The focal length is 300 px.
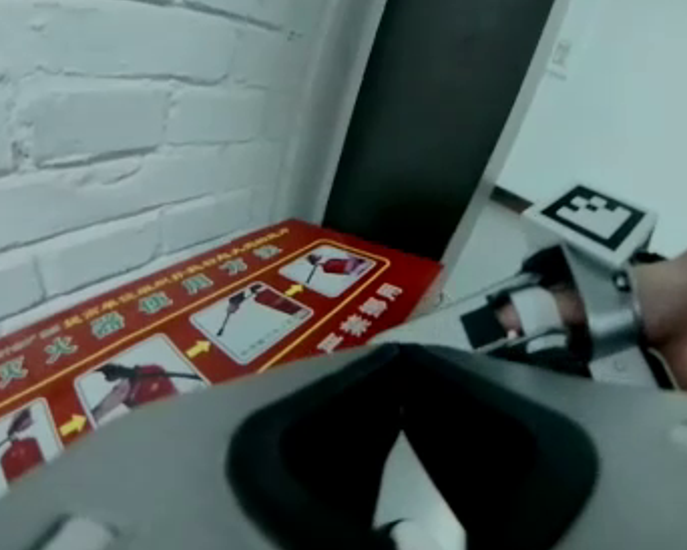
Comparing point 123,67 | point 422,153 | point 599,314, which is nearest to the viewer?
point 599,314

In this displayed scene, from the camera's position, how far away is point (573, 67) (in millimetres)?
1841

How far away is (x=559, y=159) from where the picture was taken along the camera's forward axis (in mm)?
2211

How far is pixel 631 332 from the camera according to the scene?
0.343ft

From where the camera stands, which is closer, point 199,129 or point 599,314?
point 599,314

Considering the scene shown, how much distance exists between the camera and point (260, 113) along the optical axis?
0.302 metres

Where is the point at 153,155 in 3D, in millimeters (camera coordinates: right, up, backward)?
(-176, 99, -241)

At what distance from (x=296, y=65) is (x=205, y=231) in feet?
0.734

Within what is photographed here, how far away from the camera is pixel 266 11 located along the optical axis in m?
0.220

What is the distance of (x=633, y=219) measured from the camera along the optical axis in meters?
0.124

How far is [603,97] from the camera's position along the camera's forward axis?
179.1 centimetres

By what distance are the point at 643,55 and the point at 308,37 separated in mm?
3326

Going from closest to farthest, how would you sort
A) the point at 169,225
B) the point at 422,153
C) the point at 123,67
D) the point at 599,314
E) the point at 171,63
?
the point at 599,314
the point at 123,67
the point at 171,63
the point at 169,225
the point at 422,153

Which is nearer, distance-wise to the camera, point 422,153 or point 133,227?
point 133,227

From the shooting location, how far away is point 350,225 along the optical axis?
0.449m

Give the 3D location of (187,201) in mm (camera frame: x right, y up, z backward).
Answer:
(-168, 72, -303)

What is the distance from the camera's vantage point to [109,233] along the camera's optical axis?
250 mm

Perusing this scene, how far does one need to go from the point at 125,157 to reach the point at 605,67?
11.041 ft

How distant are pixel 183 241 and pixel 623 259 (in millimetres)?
385

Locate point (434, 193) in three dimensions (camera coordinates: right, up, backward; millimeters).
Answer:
(116, 101, -362)

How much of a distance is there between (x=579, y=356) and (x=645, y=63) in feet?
11.123

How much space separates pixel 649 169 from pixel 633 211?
309.4 cm

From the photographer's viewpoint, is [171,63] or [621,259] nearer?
[621,259]
